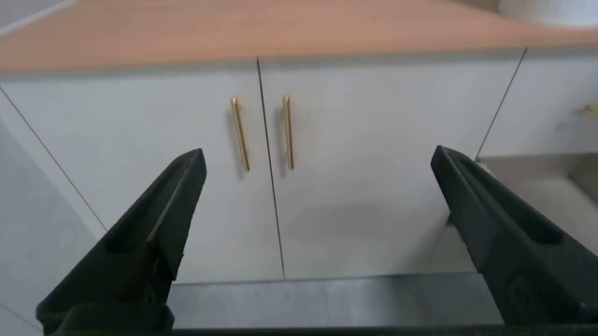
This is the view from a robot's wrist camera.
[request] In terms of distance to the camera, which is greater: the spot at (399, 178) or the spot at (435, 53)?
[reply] spot at (399, 178)
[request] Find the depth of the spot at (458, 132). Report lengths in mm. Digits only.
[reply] 544
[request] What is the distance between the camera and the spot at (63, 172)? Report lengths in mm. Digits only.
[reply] 534
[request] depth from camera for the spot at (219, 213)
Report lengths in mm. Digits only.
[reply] 648
